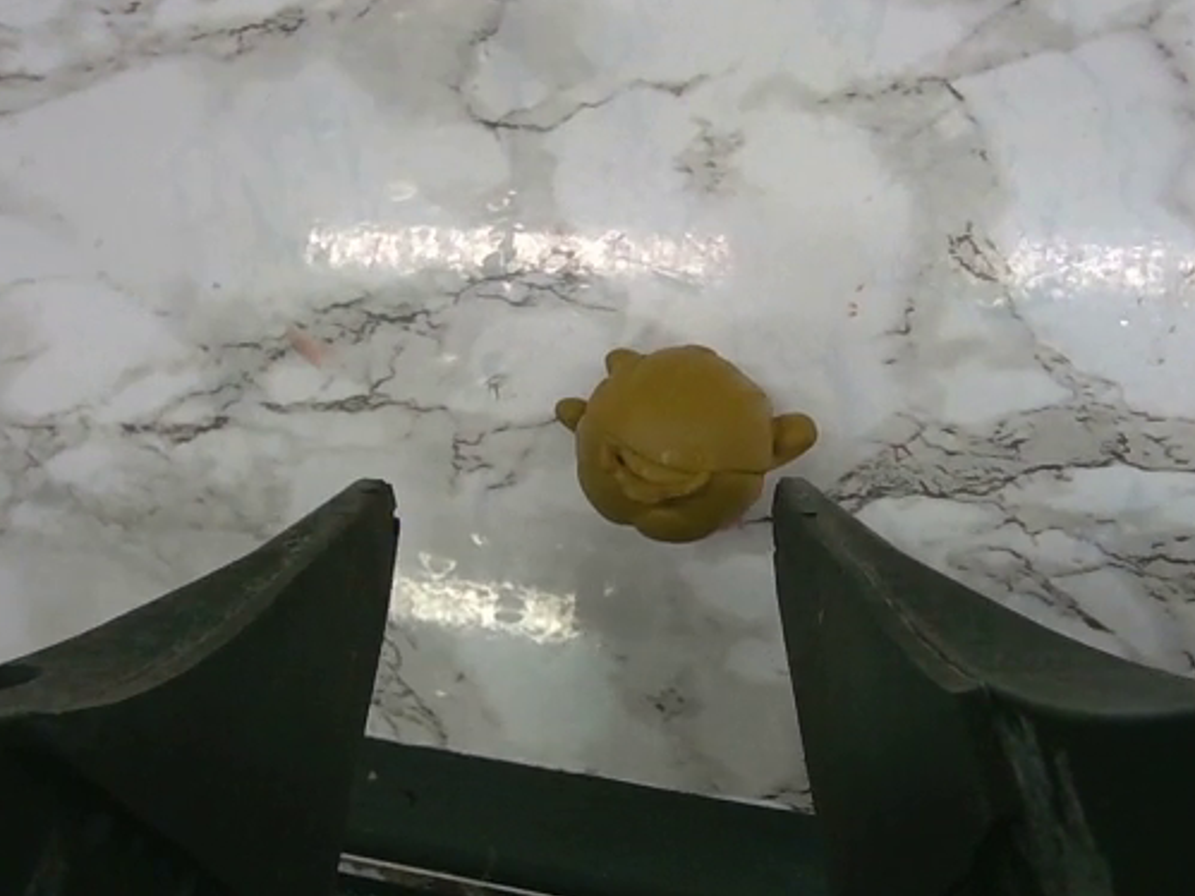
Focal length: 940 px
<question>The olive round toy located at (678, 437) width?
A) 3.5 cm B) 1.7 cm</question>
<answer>A</answer>
